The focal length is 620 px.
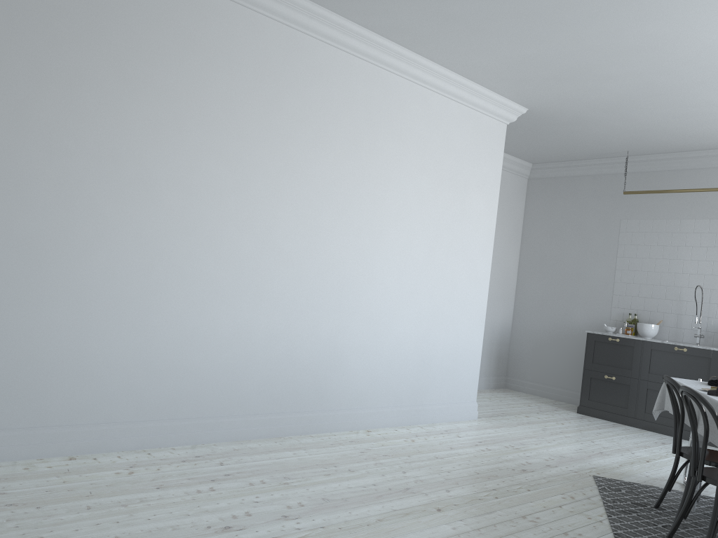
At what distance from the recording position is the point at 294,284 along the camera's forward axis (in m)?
4.92

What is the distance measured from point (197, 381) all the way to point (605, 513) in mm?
2844

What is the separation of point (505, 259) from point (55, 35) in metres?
6.81

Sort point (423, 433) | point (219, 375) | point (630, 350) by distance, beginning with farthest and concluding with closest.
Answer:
point (630, 350)
point (423, 433)
point (219, 375)

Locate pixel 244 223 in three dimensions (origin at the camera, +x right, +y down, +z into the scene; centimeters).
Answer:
(-85, -33, 459)

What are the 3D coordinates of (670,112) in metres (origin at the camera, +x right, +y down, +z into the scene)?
(3.12, -1.57, 6.23)

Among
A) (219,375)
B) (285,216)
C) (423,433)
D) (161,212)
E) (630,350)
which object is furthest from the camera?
(630,350)

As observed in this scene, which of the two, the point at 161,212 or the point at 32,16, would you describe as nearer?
the point at 32,16

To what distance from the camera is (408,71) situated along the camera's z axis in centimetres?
555

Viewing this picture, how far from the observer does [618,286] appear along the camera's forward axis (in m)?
8.15

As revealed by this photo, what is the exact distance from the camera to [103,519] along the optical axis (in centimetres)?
296

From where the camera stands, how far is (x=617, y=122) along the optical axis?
22.1 ft

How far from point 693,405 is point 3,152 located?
4.31m

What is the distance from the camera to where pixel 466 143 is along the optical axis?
20.4 feet

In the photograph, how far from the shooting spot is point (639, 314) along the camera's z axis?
7910 mm

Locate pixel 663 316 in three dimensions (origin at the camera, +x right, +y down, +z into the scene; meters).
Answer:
(3.77, 0.59, 7.68)

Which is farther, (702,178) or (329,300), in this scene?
(702,178)

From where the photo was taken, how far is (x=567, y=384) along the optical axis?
28.0 feet

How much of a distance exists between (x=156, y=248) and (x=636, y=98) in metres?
4.64

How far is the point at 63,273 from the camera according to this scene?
149 inches

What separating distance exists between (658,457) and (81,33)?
19.0 feet

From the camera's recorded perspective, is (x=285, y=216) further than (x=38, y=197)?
Yes

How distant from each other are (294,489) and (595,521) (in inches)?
71.8
